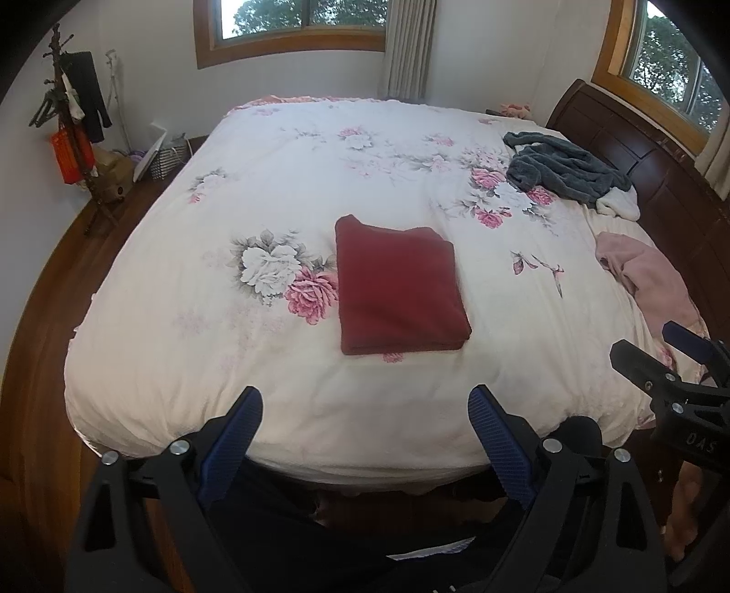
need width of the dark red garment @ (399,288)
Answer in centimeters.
roughly 23.8 cm

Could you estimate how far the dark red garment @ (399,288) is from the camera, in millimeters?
roughly 531 mm

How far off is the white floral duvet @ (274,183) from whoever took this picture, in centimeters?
roughly 76.4 cm

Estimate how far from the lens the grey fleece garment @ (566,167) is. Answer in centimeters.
roughly 80.9 cm

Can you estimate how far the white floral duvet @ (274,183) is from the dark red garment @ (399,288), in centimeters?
roughly 54.0 cm

